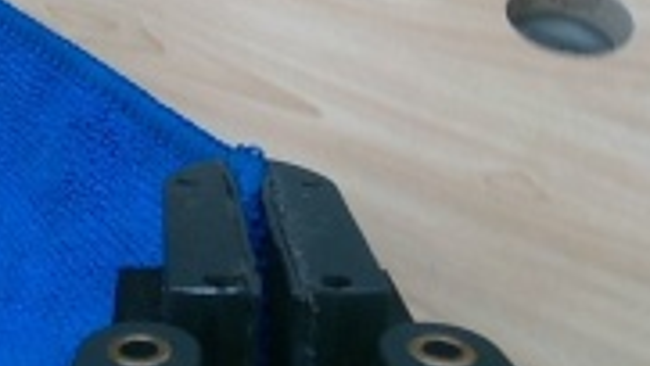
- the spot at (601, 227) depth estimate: 27.7 centimetres
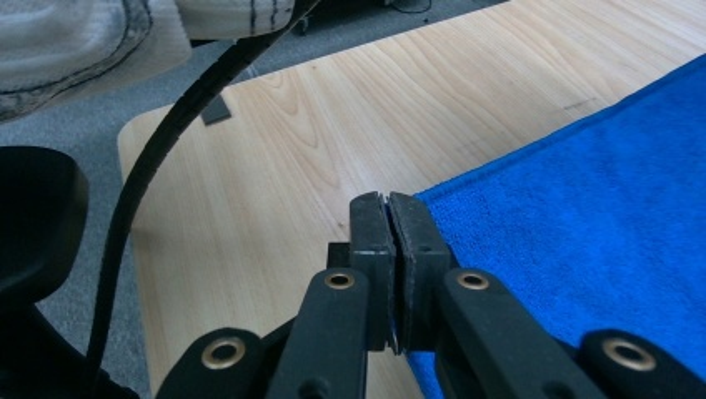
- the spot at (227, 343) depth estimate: 5.7 centimetres
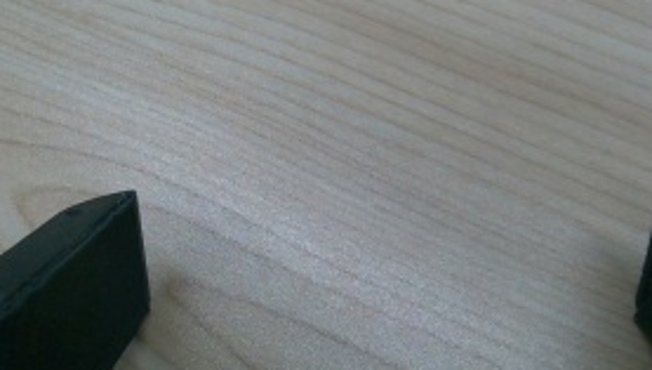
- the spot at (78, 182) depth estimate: 11.1 centimetres
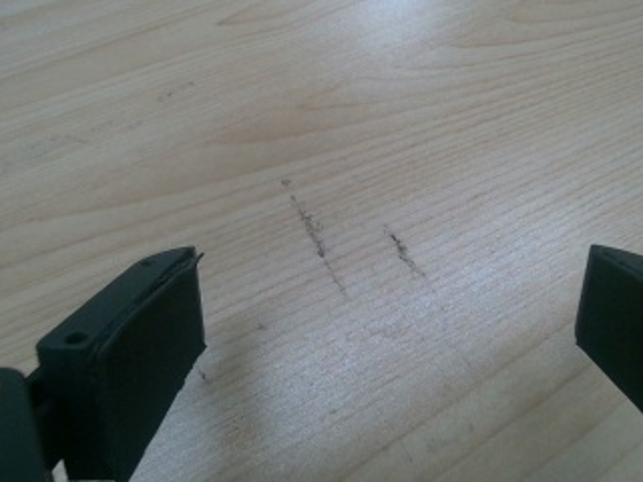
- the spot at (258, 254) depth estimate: 12.8 centimetres
